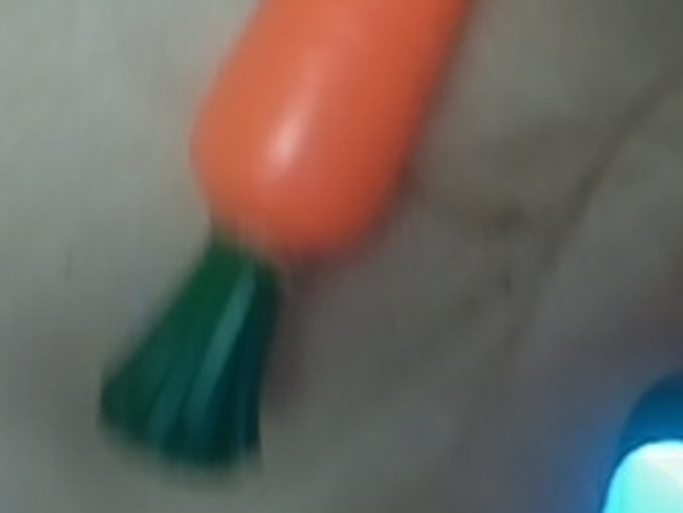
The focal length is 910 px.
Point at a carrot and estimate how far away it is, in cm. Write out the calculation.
Position in the image: (370, 34)
Edges: (258, 12), (430, 98)
Size in the image = sqrt((430 - 258)^2 + (98 - 12)^2) = 192 px
Real size ≈ 2.9 cm
Depth = focal length * real size / size in the image = 910 * 2.9 / 192 = 13.7 cm
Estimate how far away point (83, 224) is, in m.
0.150
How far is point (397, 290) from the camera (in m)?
0.148
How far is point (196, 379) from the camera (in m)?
0.129
